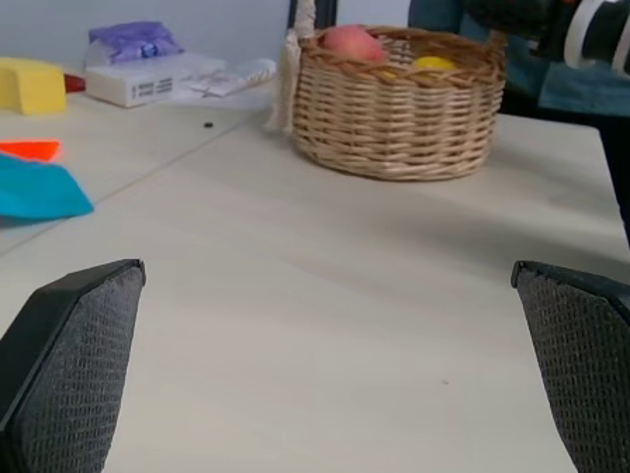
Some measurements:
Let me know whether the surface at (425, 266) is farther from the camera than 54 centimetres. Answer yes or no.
no
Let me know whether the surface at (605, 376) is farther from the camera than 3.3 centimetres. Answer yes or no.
yes
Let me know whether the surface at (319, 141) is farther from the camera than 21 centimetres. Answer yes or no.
yes
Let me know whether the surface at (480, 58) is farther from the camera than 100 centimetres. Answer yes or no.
no
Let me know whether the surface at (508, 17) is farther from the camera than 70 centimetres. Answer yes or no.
no
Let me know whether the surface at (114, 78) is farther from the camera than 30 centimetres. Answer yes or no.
yes
